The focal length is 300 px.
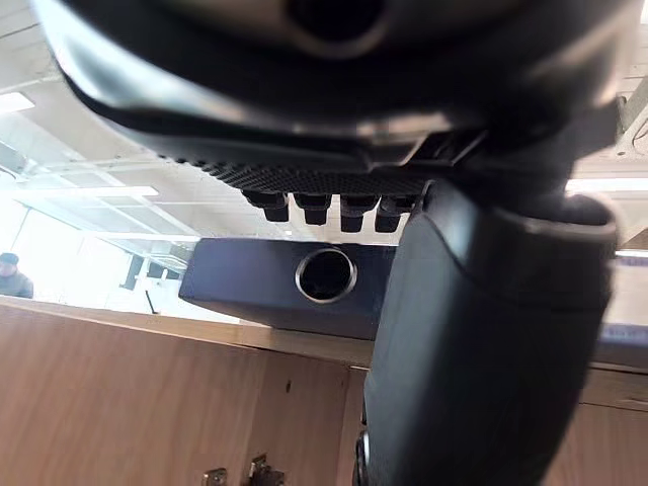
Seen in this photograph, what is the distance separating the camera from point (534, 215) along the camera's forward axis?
4.4cm

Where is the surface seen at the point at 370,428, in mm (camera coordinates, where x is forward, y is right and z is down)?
(74, 8, 42)

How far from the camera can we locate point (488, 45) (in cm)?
3.8

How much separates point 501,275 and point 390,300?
30 millimetres

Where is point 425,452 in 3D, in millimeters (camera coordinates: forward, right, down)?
(54, 16, 34)

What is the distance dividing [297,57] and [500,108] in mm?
29

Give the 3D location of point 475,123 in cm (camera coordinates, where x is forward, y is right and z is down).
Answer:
(4.5, 2.1, -2.0)

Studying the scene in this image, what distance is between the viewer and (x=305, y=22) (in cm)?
3.8

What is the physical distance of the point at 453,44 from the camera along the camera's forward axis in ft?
0.127

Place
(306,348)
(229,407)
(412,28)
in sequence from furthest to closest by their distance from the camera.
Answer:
1. (306,348)
2. (229,407)
3. (412,28)

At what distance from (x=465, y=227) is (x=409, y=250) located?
0.71 inches

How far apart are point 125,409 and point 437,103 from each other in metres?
0.184

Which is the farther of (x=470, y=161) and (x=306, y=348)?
(x=306, y=348)

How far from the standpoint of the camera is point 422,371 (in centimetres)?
5.2

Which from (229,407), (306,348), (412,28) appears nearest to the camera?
(412,28)

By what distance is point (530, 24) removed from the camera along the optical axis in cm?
3.6

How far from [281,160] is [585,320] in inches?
2.20

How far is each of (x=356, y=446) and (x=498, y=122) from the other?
86mm

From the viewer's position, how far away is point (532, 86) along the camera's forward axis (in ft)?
0.133

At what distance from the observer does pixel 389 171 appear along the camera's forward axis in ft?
0.202

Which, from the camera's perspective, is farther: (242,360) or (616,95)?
(242,360)

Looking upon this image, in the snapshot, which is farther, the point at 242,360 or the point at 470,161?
the point at 242,360

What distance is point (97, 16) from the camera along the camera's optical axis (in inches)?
1.48
